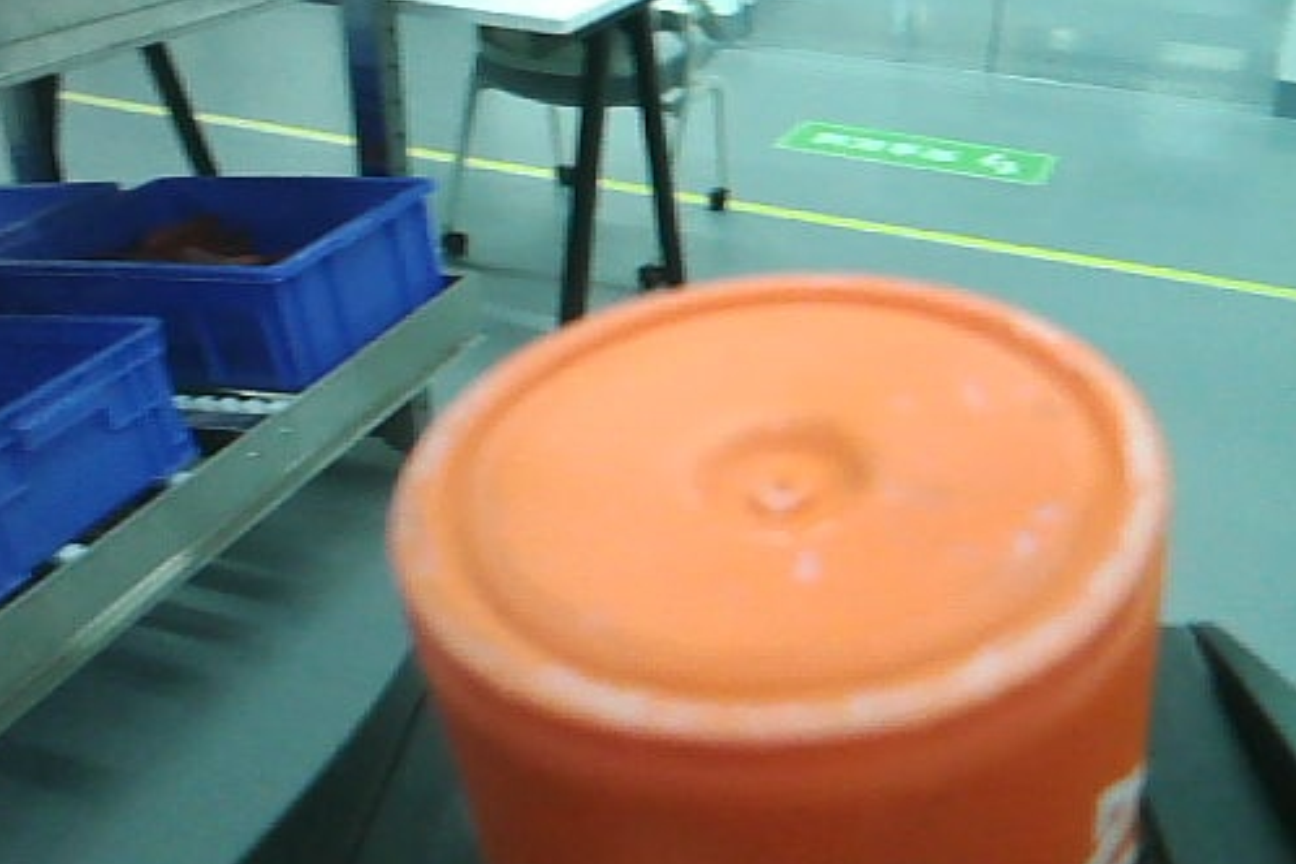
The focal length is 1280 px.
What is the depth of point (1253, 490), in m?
2.22
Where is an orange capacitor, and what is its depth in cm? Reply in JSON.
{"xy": [782, 563], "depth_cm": 7.3}
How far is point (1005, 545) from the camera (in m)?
0.07
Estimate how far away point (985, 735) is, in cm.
6.7
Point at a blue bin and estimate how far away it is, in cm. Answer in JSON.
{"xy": [76, 425], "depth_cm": 128.5}
